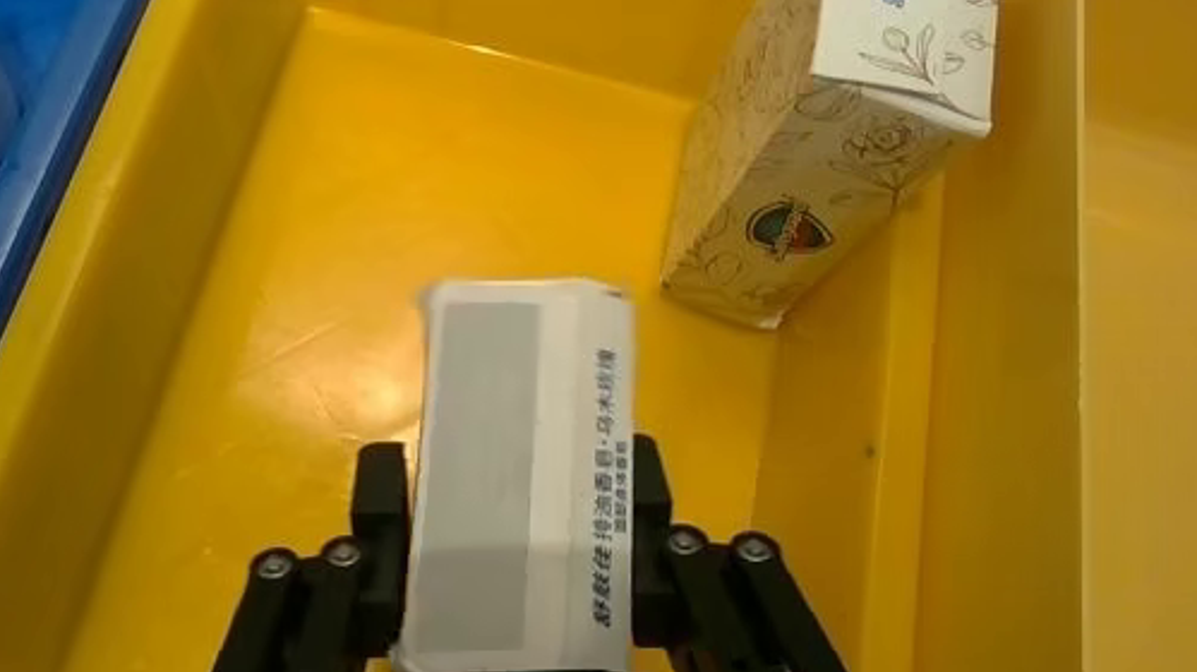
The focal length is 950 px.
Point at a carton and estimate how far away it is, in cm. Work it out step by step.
Position in the image: (528, 370)
Opposite edges: (418, 477), (631, 480)
Size in pixels = √((631 - 418)² + (480 - 477)²) = 213 px
Actual size ≈ 3.5 cm
Distance from the camera = focal length · actual size / size in pixels = 950 · 3.5 / 213 = 15.6 cm
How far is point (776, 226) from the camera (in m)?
0.211
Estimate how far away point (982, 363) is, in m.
0.167
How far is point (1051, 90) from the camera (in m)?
0.164
